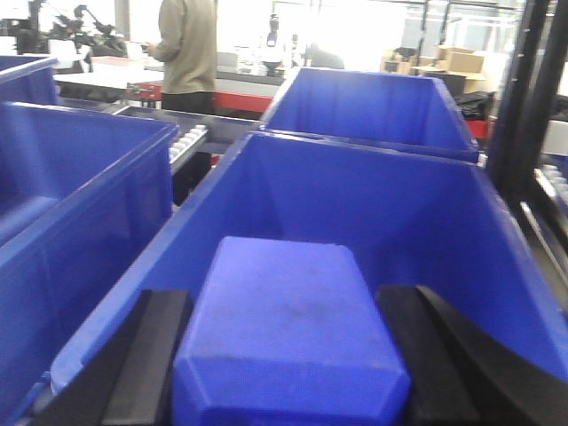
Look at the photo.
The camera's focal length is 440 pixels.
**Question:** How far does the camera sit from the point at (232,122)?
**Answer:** 47.7 inches

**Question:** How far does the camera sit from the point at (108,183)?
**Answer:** 20.4 inches

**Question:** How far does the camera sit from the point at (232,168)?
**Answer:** 22.8 inches

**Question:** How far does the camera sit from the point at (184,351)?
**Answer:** 3.1 inches

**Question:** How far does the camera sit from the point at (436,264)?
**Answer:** 26.7 inches

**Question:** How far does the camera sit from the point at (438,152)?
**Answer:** 26.6 inches

